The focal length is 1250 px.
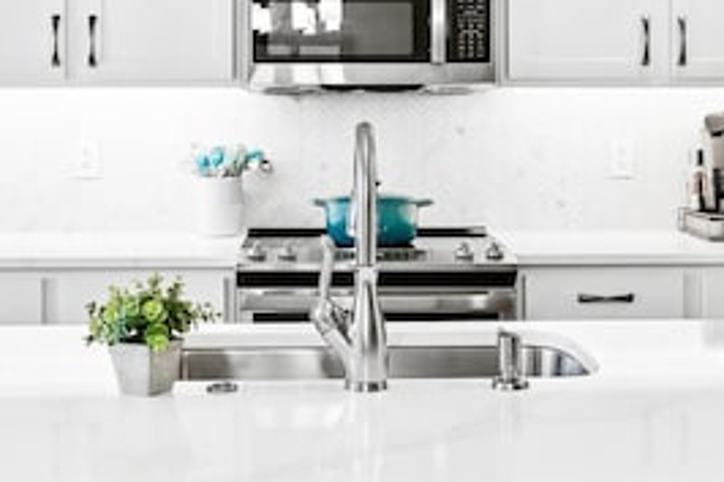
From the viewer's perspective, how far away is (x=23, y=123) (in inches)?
161

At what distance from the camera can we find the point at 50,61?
12.3ft

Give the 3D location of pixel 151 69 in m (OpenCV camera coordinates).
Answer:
(-0.63, -0.52, 3.74)

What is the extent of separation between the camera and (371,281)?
1.91 meters

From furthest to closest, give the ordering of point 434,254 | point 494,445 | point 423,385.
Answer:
point 434,254 > point 423,385 > point 494,445

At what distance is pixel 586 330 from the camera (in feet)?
7.49

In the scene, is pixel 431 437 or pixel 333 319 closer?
pixel 431 437

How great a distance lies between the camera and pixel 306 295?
11.4ft

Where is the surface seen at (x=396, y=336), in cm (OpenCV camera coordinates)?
(6, 17, 230)

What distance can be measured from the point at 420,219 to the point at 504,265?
68cm

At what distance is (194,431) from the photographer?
160cm

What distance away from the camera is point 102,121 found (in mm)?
4085

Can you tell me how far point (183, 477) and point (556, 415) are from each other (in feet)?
1.74

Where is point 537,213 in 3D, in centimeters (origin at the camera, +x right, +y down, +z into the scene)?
(58, -9, 416)

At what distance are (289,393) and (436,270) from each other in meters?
1.68

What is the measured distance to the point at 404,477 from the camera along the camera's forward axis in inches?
55.1

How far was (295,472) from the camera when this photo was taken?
4.67 feet

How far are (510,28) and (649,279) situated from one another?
86 cm

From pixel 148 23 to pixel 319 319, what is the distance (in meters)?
1.93

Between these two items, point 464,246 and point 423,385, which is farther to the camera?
point 464,246

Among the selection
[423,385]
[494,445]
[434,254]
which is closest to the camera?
[494,445]

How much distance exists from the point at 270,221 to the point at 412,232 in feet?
2.18
